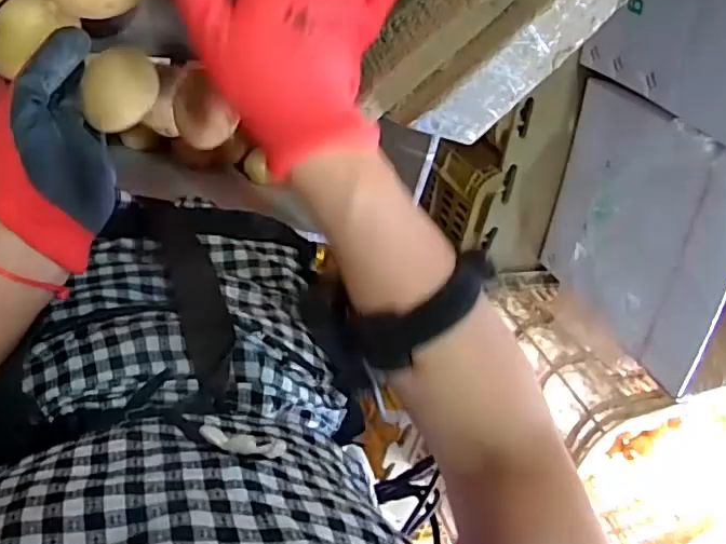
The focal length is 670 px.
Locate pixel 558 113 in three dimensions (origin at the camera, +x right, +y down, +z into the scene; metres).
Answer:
(0.237, -0.173, 0.743)

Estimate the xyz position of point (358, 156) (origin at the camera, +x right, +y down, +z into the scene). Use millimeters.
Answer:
(-2, -55, 319)

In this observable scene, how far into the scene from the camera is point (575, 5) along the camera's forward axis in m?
0.328

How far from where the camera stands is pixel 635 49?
0.622 metres

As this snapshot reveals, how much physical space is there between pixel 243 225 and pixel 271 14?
0.260m

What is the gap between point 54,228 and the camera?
31.6 centimetres

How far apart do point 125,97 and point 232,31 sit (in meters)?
0.110

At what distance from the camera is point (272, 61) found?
303 millimetres

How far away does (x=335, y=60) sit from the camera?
12.90 inches

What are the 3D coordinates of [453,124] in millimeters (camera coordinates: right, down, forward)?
(51, -78, 357)

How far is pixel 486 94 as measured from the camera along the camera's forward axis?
35.2 centimetres

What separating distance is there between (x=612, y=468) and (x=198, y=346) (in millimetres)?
870

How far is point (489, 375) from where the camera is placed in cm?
33.8

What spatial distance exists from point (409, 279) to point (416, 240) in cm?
2.0

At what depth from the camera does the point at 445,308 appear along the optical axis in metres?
0.341

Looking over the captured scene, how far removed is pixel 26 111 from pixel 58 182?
0.042m

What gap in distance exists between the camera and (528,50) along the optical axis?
34.1 centimetres
